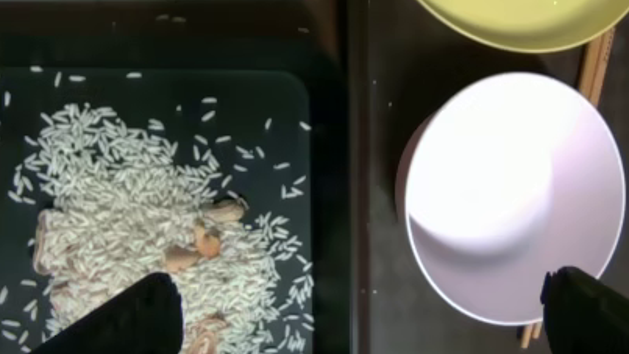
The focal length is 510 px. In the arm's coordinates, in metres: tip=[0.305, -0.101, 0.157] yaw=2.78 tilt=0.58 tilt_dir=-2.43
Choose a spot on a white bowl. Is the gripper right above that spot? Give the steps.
White bowl: at (512, 173)
Where the gripper would land: (257, 199)
Offset right in the picture ≈ 0.142 m
Offset up in the picture ≈ 0.012 m
Picture right, in the arm's axes = (cos(yaw), sin(yaw)) = (cos(2.78), sin(2.78)) = (-0.935, 0.354)
Picture up, in the arm's axes = (-sin(yaw), cos(yaw)) = (-0.354, -0.935)
Move = offset right × picture right + offset up × picture up = 0.142 × (-0.935, 0.354) + 0.012 × (-0.354, -0.935) = (-0.137, 0.039) m
Target = tip + move = (0.305, -0.101) + (-0.137, 0.039) = (0.168, -0.062) m
Distance to move = √((-0.137)² + 0.039²) = 0.142 m
Lined up (within 0.02 m)? 0.142 ≥ 0.02, so no
